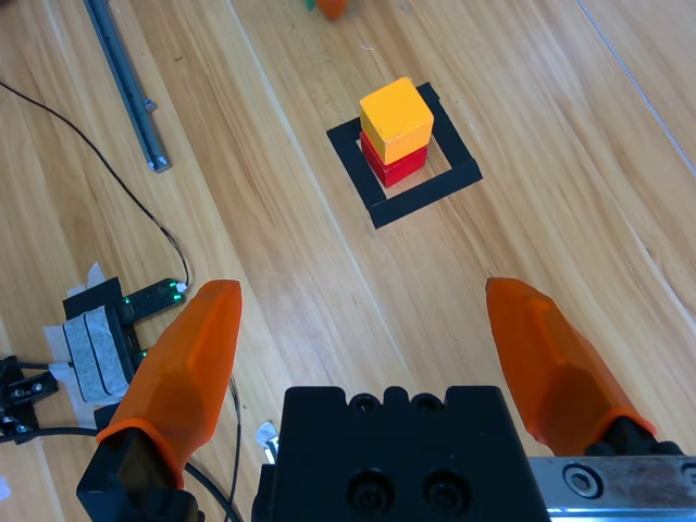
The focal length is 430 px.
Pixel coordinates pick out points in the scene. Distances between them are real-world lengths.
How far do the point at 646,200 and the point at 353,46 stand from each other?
0.289 m

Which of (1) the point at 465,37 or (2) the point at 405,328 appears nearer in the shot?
(2) the point at 405,328

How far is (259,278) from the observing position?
37.1 cm

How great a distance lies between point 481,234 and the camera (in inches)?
14.13

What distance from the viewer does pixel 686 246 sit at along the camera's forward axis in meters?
0.342

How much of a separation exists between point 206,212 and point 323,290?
0.130 m

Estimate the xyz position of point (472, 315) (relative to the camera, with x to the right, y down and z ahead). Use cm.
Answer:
(10.2, 3.8, 35.0)

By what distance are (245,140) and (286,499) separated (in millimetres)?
372

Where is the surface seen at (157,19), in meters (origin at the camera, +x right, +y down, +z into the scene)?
(-0.190, -0.250, 0.420)

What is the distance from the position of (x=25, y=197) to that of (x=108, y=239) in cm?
9.9

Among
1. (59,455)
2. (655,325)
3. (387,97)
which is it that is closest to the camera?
(387,97)

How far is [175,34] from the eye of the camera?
415mm

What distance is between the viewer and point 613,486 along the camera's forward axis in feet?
0.239

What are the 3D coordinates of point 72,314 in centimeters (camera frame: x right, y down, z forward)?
(-24.8, 4.0, 37.9)

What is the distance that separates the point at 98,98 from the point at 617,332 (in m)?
0.513

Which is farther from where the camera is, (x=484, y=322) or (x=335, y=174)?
(x=335, y=174)

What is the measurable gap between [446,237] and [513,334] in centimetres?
24.4

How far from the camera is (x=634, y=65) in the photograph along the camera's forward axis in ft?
1.207

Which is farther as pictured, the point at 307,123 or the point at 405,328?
the point at 307,123

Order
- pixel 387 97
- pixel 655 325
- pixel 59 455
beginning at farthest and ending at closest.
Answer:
pixel 59 455 → pixel 655 325 → pixel 387 97

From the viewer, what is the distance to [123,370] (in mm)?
351

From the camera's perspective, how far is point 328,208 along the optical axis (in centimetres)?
37.5

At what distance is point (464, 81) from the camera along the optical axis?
0.380m
